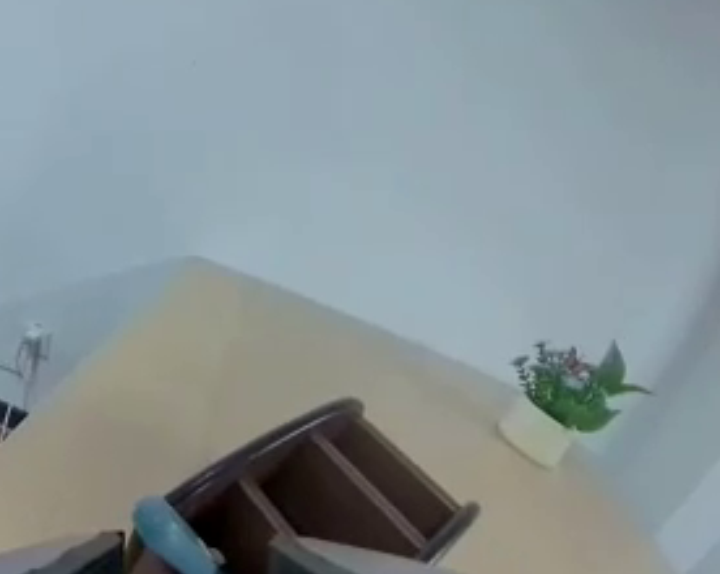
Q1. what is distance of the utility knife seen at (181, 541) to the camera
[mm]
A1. 135 millimetres

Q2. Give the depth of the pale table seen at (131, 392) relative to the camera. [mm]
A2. 324 millimetres

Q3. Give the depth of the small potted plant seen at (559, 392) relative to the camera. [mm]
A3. 663 millimetres

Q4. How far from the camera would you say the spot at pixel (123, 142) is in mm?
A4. 713 millimetres

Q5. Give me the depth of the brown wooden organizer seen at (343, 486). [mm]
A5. 207 millimetres

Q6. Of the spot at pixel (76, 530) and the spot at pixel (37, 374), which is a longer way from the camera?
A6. the spot at pixel (37, 374)

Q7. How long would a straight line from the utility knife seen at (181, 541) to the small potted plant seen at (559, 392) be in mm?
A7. 668 millimetres

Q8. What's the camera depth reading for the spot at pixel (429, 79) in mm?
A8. 815 millimetres

